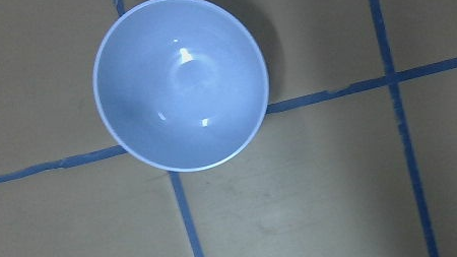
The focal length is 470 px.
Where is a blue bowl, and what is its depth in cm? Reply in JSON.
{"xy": [182, 79], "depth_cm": 46.3}
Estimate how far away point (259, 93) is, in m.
0.44
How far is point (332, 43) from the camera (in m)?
0.46
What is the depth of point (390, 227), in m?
0.49
